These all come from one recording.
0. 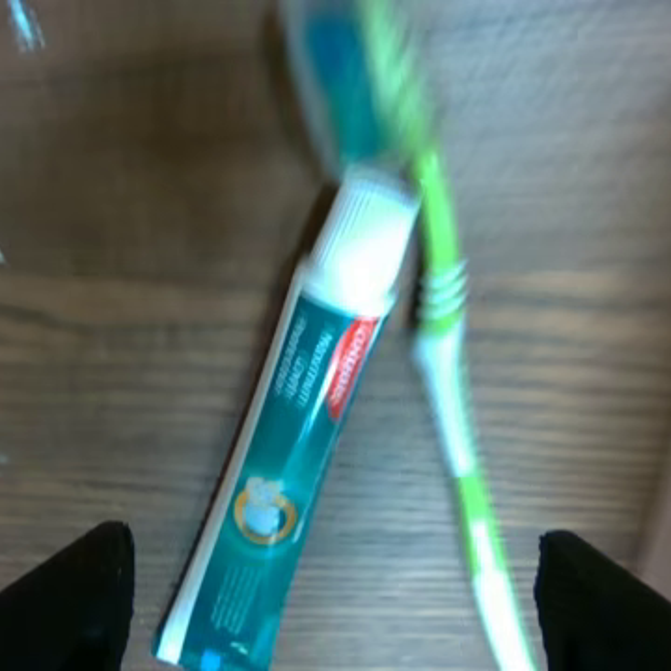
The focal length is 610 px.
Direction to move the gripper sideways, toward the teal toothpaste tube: left.
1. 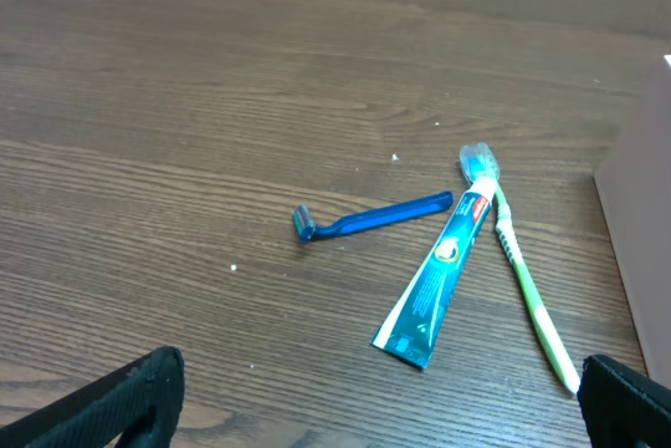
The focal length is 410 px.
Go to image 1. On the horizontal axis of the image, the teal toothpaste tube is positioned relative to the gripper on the right.
